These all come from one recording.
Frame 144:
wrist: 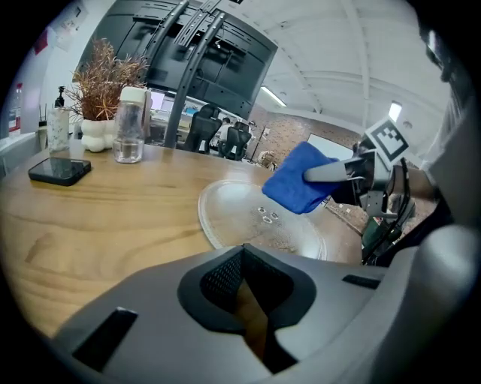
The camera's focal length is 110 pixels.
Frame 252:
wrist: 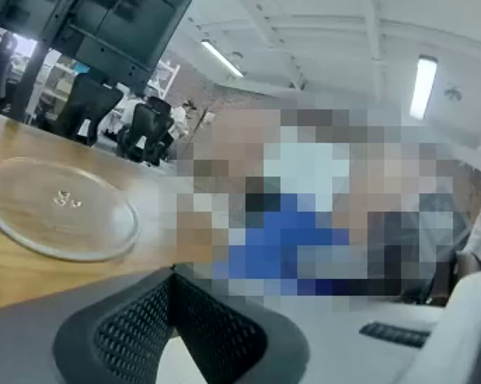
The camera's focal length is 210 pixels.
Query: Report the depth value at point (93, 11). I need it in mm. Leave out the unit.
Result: 504
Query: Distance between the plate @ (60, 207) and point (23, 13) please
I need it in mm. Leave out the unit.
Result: 792
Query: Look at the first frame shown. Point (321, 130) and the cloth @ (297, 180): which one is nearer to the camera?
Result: cloth @ (297, 180)
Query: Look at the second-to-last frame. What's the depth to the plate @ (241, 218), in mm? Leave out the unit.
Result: 179
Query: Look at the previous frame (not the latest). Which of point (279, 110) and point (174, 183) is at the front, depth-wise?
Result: point (174, 183)
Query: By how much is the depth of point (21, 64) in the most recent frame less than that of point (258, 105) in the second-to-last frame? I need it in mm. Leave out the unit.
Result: 2617
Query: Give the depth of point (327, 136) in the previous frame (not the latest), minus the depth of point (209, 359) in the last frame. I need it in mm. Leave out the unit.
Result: 2857
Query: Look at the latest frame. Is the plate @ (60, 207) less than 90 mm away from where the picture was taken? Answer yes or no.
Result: No.
